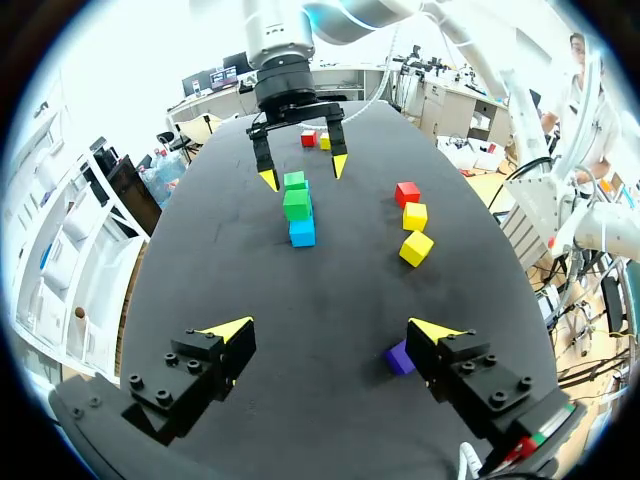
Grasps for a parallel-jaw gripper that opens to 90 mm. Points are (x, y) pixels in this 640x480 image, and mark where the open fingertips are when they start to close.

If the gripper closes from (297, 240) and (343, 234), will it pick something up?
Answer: No

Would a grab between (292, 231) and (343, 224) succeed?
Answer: No

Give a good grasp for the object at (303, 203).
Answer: [[280, 222], [319, 216]]

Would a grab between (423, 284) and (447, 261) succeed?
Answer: No

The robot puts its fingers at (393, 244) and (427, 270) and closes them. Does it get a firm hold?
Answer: Yes

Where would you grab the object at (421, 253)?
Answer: [[392, 250], [434, 258]]

